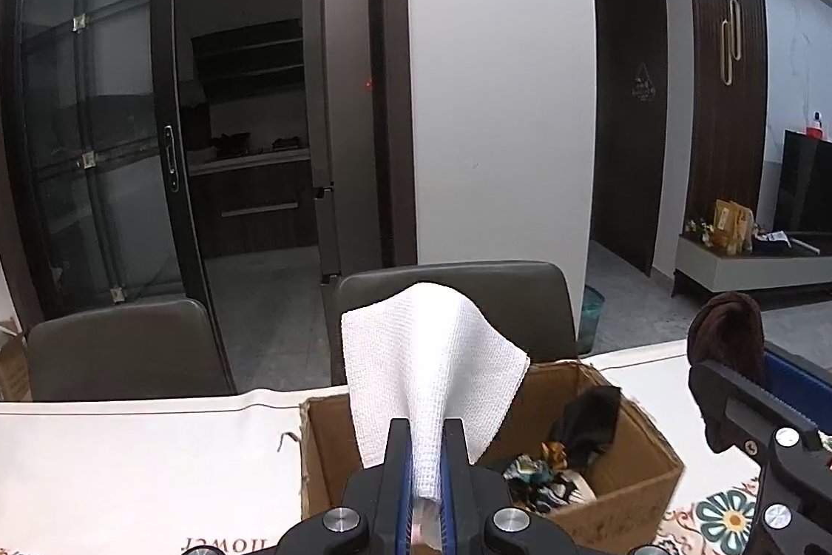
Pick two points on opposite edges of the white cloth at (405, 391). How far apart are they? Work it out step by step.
True size ≈ 5.8 cm
Edges: (357, 444), (479, 311)
Size in the image = √((479 - 357)² + (444 - 311)²) = 180 px
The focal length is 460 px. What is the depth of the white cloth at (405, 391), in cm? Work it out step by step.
Depth = focal length × true size / size in the image = 460 × 5.8 / 180 = 14.8 cm
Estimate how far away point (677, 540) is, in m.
0.34
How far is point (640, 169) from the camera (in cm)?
273.5
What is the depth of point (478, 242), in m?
1.41
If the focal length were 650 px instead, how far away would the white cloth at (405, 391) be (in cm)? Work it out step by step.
Depth = focal length × true size / size in the image = 650 × 5.8 / 180 = 20.9 cm
